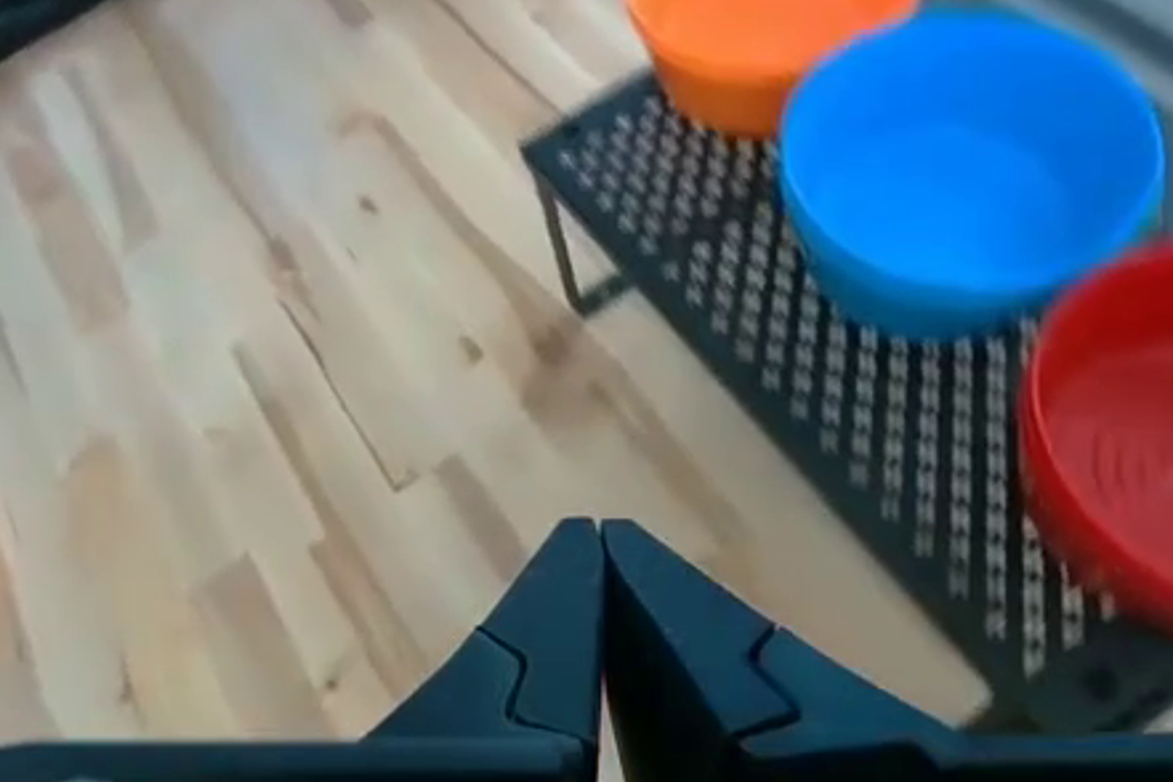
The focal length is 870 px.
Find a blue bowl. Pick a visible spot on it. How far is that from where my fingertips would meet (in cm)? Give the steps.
Where the fingertips would meet: pixel (617, 569), depth ~ 10.9 cm
Blue bowl: pixel (972, 134), depth ~ 33.0 cm
Forward = object depth - fingertip depth = 33.0 - 10.9 = 22.1 cm
Right of the fingertips ~ 15.8 cm
Down from the fingertips ~ -12.9 cm
Straight-line distance = sqrt(forward**2 + right**2 + down**2) = sqrt(22.1**2 + 15.8**2 + (-12.9)**2) = 30.1 cm
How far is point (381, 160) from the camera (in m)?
0.601
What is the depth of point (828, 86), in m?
0.316
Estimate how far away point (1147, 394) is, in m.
0.278
